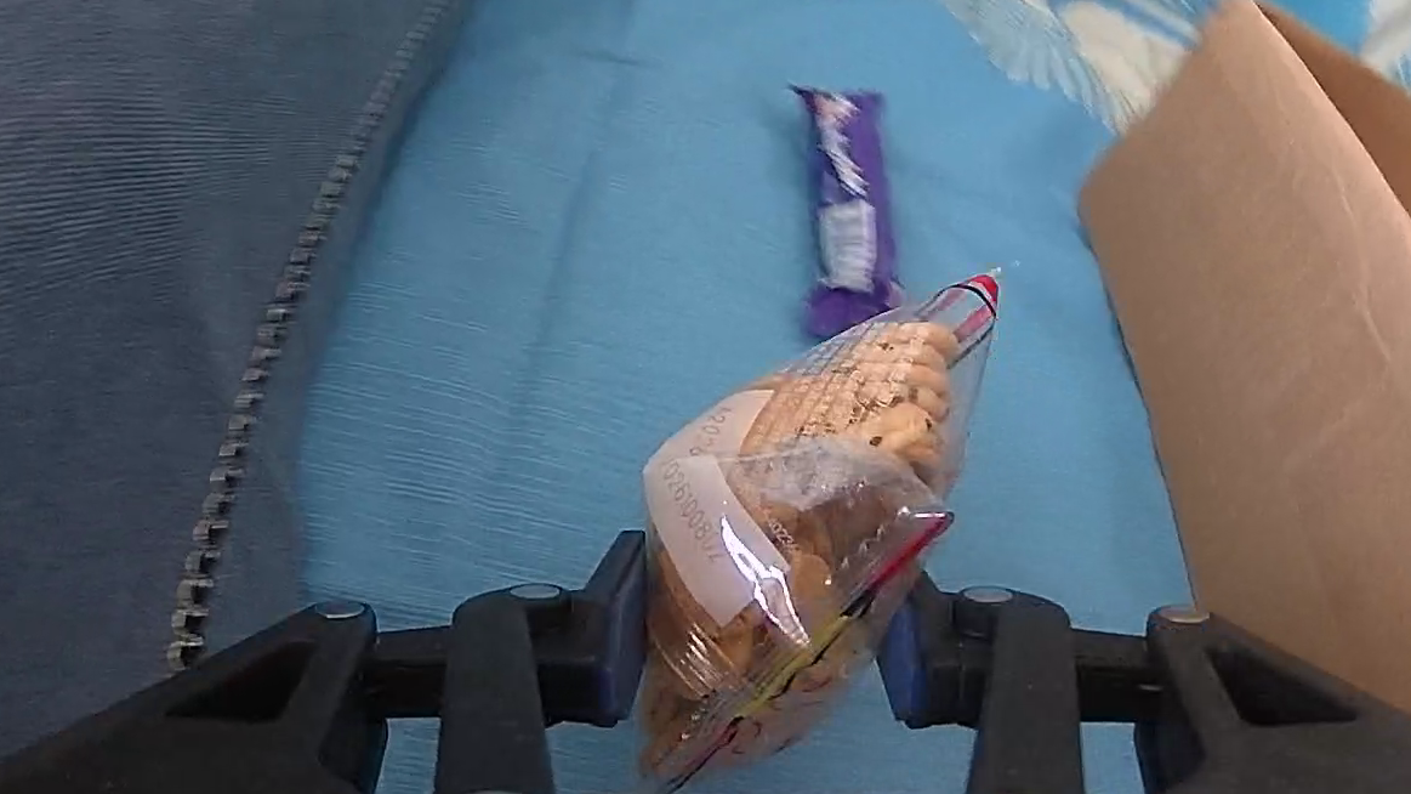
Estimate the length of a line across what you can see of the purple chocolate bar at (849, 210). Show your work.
Actual span ≈ 2.5 cm
Edges: (815, 212), (889, 209)
Span in pixels = √((889 − 815)² + (212 − 209)²) = 74 px
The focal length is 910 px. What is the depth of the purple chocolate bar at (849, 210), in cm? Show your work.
Distance = focal length × actual span ÷ span in pixels = 910 × 2.5 ÷ 74 = 30.7 cm
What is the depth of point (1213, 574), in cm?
26.6
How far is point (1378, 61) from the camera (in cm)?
59.1
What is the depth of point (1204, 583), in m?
0.269
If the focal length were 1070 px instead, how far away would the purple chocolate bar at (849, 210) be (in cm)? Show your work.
Distance = focal length × actual span ÷ span in pixels = 1070 × 2.5 ÷ 74 = 36.1 cm
